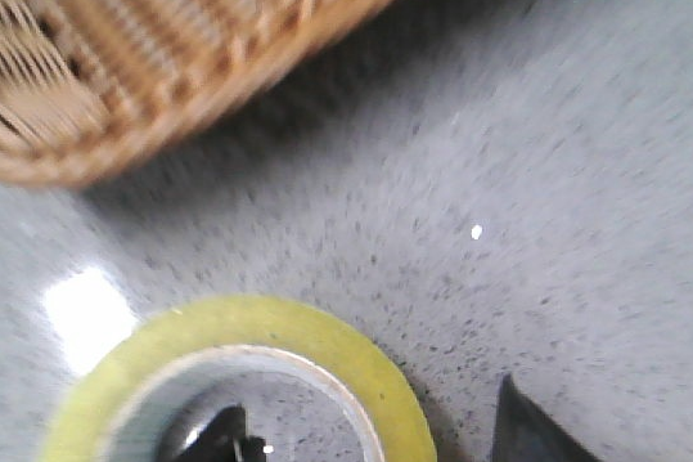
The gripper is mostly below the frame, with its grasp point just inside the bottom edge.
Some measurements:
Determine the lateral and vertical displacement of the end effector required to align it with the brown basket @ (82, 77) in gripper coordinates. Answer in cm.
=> In the gripper's own frame, pointing the fingers straight at the brown basket @ (82, 77) calls for a shift of 10.6 centimetres to the left and 5.7 centimetres up.
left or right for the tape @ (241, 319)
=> That's left.
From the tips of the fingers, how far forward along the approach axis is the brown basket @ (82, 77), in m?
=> 0.144 metres from the fingertips.
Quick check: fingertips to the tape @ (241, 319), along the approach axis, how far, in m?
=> Around 0.069 metres forward.
